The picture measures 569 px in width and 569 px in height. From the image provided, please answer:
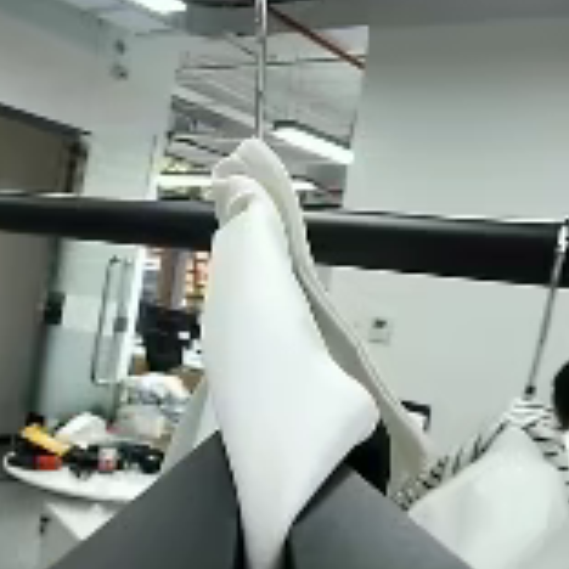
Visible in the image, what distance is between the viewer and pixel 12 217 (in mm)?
615

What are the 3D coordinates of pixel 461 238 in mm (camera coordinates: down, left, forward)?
(-22, -85, 409)

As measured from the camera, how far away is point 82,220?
590mm

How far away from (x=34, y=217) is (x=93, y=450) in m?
3.30

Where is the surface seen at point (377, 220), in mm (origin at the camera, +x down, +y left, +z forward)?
(-33, -48, 441)

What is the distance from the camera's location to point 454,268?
1.358 feet

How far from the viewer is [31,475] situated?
138.89 inches

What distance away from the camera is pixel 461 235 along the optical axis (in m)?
0.41

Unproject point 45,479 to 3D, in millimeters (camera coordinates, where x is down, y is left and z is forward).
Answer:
(832, 1019, 3491)

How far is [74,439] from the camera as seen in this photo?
3.86m

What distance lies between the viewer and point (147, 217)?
1.847 feet

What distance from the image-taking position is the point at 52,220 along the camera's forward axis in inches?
23.63

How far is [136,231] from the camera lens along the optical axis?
570 mm
